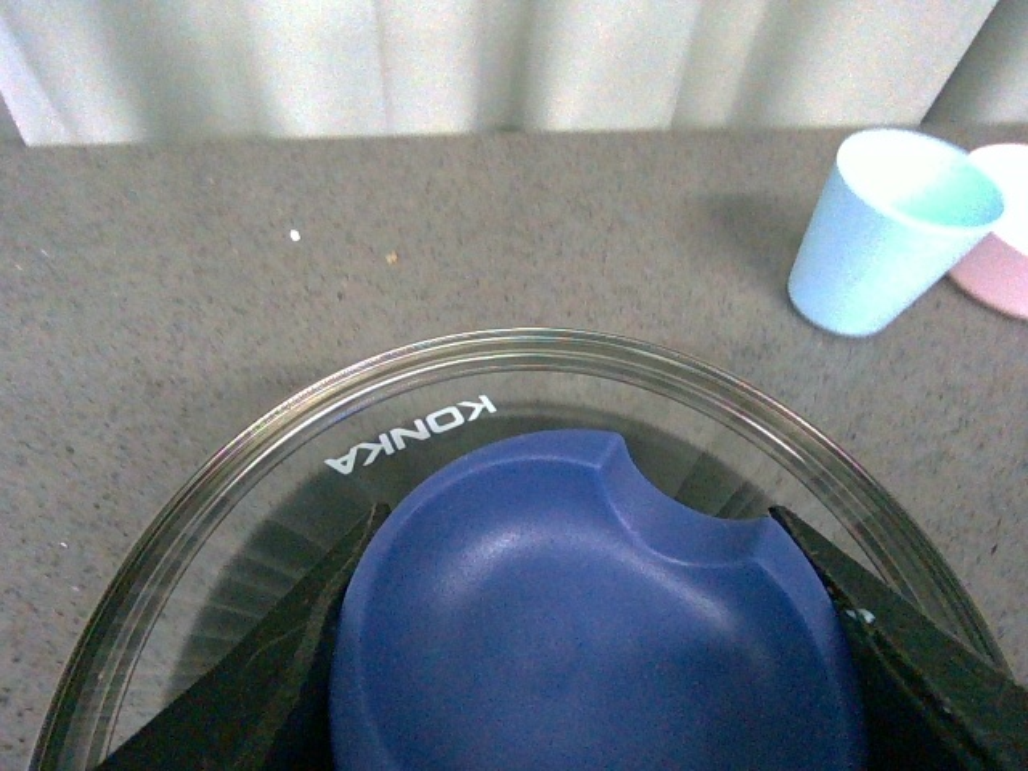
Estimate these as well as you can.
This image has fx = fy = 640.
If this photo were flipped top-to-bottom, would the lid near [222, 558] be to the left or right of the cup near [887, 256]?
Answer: Left
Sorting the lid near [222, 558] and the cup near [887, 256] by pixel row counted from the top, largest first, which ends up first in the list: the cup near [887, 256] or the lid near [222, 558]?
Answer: The lid
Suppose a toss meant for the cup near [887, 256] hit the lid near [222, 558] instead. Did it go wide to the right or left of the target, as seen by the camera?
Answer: Left
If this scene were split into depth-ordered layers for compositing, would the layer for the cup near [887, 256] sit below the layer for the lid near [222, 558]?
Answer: Yes
